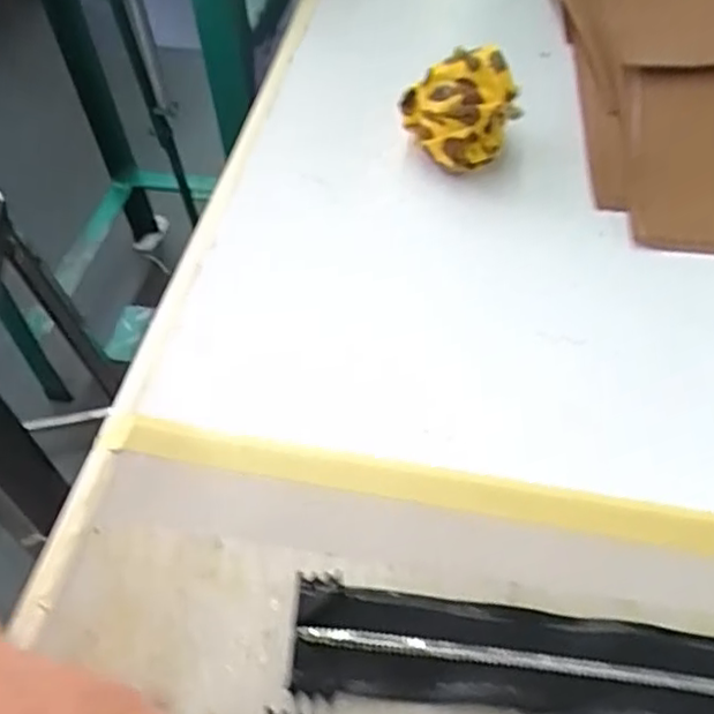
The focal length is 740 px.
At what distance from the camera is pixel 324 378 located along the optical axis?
1.753ft

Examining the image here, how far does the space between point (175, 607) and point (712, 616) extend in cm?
17.3

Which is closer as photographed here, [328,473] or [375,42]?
[328,473]

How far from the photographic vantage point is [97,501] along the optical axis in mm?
266

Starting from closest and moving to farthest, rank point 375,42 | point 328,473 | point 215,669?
point 215,669, point 328,473, point 375,42

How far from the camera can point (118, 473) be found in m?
0.28

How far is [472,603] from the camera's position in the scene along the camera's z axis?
0.788ft

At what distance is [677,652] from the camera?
0.760 feet

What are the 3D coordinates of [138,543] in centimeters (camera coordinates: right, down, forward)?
(-7.5, 6.4, 25.6)

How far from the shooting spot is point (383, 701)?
0.22 meters

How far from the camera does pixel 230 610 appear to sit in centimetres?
24.1

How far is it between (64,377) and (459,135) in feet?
3.29

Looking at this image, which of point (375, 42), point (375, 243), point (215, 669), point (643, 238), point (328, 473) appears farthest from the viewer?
point (375, 42)

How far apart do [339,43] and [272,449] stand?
37.3 cm

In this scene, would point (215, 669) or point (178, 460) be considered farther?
point (178, 460)

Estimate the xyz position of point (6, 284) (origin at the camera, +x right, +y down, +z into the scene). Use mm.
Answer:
(-493, -102, 1046)

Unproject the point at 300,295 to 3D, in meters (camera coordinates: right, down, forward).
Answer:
(-0.039, -0.043, 0.518)

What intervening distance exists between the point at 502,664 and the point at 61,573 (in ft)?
0.48

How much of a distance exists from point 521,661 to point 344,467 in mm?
90

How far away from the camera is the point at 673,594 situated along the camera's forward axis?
242mm

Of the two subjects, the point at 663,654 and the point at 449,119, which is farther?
the point at 449,119

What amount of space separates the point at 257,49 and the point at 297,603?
2.085 ft

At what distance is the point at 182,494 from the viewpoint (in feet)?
0.87
